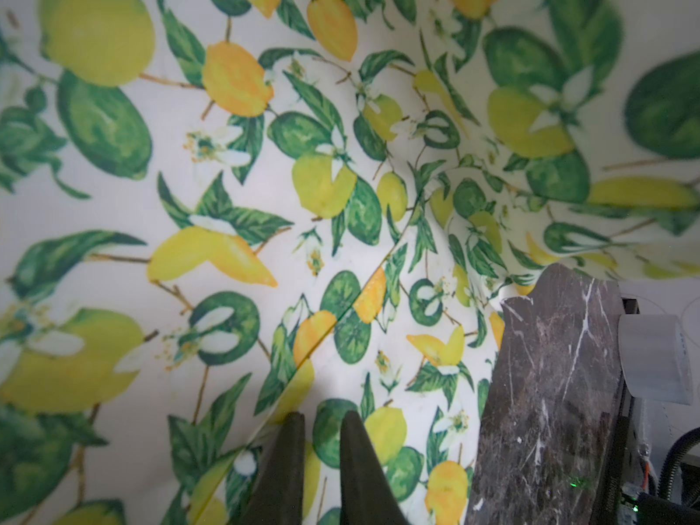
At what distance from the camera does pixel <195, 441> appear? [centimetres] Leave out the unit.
7.1
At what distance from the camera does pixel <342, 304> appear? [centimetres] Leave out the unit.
10.6
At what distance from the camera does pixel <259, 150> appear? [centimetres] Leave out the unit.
9.0
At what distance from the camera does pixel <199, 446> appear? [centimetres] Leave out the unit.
7.2
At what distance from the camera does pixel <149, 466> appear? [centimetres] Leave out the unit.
6.4
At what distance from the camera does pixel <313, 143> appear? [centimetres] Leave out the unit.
10.3
